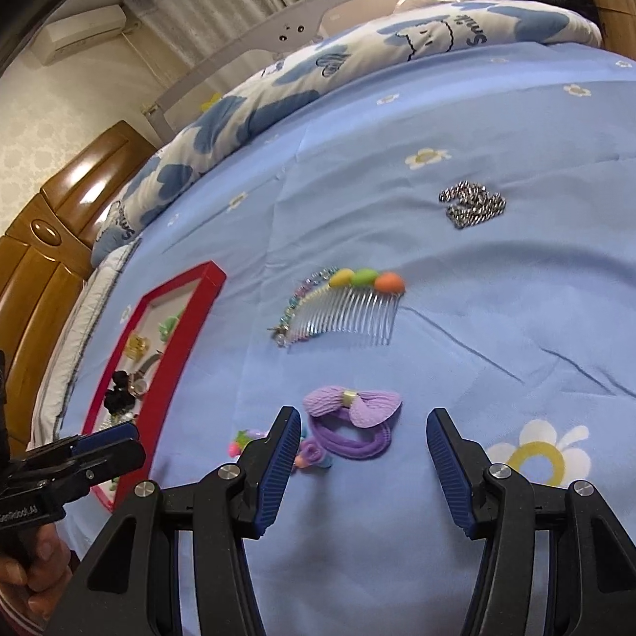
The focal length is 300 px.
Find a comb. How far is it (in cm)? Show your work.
Position in the image: (349, 313)
Edges: (338, 269), (339, 332)
Apparent size = √((339 − 338)² + (332 − 269)²) = 63 px
Actual size ≈ 4.4 cm
Depth = focal length × actual size / apparent size = 300 × 4.4 / 63 = 21.0 cm
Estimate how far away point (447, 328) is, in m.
0.160
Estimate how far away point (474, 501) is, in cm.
6.9
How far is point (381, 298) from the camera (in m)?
0.189
